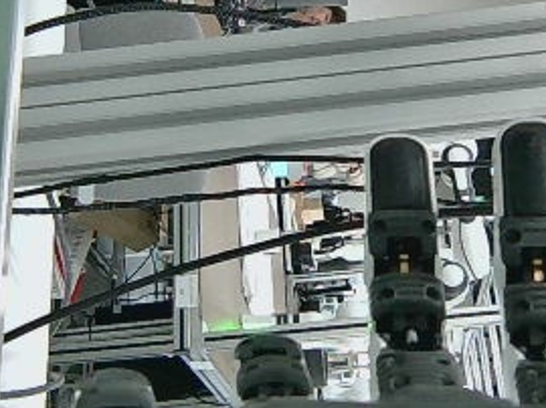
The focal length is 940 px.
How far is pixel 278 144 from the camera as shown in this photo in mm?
457

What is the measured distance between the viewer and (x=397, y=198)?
0.866ft

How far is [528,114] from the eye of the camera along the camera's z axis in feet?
1.47

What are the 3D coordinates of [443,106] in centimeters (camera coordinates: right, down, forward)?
(8.2, -4.7, 44.7)

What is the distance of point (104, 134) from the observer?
0.46 meters

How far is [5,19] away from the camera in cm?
31.2

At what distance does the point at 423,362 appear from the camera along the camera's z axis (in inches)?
9.83

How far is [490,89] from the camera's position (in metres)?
0.45

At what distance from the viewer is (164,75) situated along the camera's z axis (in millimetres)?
466

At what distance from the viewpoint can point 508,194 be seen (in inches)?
12.57
